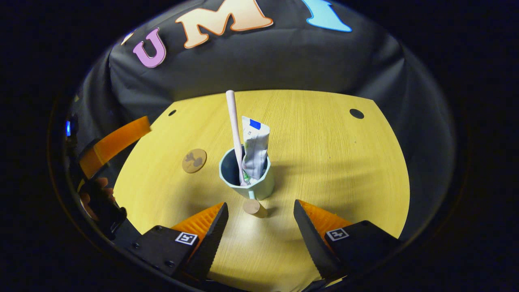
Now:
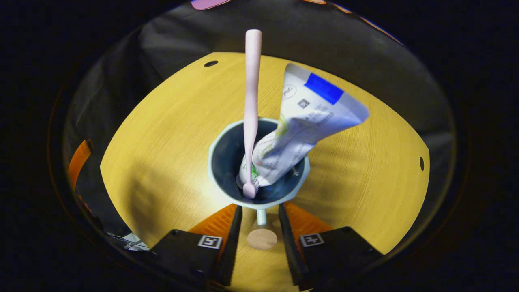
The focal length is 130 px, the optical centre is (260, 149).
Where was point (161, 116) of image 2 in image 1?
[153, 161]
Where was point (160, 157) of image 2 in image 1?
[163, 192]
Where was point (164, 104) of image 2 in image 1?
[152, 151]
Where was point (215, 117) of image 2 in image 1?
[196, 152]
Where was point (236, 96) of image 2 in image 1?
[207, 133]
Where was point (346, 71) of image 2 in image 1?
[286, 84]
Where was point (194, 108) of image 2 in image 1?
[178, 149]
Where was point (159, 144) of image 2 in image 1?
[159, 182]
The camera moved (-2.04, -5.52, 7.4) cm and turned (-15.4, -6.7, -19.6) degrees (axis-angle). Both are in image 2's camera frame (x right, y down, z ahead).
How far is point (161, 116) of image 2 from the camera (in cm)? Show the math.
In image 1: (153, 161)
Lens distortion: too large to triangulate
Depth: about 27.2 cm
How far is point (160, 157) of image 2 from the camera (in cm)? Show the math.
In image 1: (163, 192)
Lens distortion: too large to triangulate
Depth: about 22.4 cm
